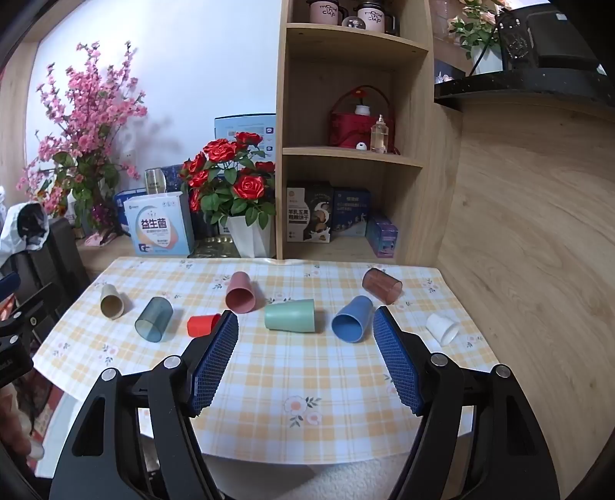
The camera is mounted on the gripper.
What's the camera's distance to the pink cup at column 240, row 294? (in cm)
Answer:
approximately 56.7 cm
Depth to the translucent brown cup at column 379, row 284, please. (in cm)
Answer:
approximately 58.8 cm
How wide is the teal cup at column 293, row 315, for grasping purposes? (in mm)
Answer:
approximately 63 mm
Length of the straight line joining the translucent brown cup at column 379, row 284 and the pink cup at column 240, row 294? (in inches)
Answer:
approximately 13.8 in
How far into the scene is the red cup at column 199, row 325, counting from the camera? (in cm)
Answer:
approximately 42.8 cm
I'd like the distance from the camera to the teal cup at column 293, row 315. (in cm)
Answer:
approximately 46.9 cm
